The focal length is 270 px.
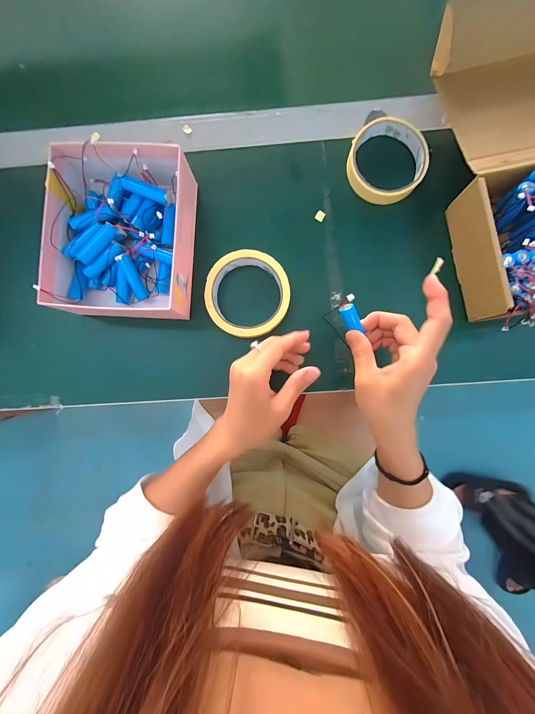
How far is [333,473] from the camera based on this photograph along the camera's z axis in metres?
0.442

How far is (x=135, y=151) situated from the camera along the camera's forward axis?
267mm

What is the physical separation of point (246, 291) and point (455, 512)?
342 mm

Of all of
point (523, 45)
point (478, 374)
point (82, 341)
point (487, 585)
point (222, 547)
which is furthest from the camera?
point (487, 585)

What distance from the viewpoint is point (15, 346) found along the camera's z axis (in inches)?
15.34

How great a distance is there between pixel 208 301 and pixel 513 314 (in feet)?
0.992

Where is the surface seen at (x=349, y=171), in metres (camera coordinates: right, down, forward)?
(0.093, -0.211, 0.302)

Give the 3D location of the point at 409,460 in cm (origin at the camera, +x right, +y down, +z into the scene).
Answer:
(13.4, 9.7, 24.9)

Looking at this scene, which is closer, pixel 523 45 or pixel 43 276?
pixel 43 276

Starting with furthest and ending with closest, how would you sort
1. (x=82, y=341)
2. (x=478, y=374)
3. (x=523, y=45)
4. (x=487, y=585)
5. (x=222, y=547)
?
(x=487, y=585) → (x=478, y=374) → (x=82, y=341) → (x=523, y=45) → (x=222, y=547)

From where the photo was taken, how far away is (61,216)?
0.282m

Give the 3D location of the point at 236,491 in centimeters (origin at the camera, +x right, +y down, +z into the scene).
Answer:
(-4.5, 19.5, 38.6)

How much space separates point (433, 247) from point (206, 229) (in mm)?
264

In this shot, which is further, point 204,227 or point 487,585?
point 487,585

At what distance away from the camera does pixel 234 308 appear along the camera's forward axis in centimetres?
31.9

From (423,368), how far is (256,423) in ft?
0.484

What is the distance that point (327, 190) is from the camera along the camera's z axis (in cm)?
31.1

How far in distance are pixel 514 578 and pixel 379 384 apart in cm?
130.2

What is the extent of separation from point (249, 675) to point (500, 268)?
0.365 metres

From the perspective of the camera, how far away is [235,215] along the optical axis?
318mm

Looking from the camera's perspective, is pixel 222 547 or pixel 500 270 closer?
pixel 222 547

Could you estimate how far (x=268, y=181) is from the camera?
1.034ft

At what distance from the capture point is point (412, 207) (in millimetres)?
303
